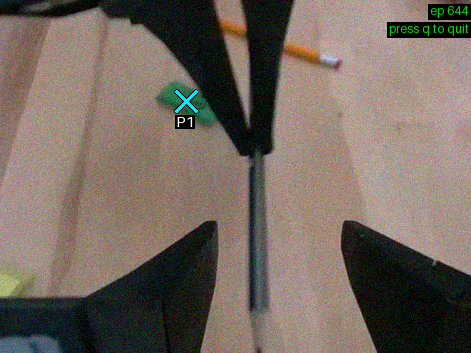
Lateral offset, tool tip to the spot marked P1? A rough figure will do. To line the gripper up with the spot marked P1, it needs to move 0.06 metres to the left.
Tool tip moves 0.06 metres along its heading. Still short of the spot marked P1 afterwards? yes
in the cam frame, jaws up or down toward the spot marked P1 Seen from the hand camera, aiming at the spot marked P1 calls for a shift up.
